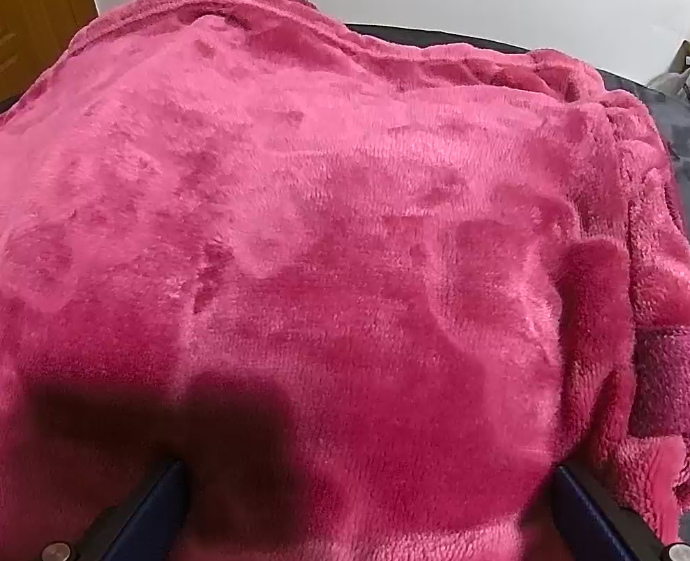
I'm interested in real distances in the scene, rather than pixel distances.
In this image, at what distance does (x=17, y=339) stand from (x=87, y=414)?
0.037m

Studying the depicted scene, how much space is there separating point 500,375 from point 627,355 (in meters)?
0.040

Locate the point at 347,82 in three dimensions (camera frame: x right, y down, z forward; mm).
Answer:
(0, -99, 199)

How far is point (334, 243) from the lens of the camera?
122 millimetres

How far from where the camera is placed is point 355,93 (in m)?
0.190

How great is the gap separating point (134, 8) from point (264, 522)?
0.310 meters

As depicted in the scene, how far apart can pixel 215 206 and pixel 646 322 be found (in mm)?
137

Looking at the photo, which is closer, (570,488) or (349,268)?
(570,488)

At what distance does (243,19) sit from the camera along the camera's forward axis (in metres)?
0.218

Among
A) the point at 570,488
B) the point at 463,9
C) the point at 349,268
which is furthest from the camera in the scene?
the point at 463,9

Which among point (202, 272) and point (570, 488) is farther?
point (202, 272)

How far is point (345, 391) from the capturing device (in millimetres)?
98

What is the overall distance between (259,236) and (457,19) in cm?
135.8

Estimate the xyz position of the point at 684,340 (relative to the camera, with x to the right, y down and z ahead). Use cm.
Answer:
(9.4, 1.3, 9.2)

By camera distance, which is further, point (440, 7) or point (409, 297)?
point (440, 7)

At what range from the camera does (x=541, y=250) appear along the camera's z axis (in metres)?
0.120

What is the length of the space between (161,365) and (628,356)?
0.417 feet

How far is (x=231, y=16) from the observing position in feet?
0.716

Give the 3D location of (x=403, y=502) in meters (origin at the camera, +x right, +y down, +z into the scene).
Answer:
(0.013, 0.049, 0.086)

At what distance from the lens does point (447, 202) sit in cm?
12.9

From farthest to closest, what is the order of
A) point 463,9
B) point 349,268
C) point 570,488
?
1. point 463,9
2. point 349,268
3. point 570,488

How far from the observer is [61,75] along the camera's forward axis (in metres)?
0.213

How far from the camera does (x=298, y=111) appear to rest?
0.175 m
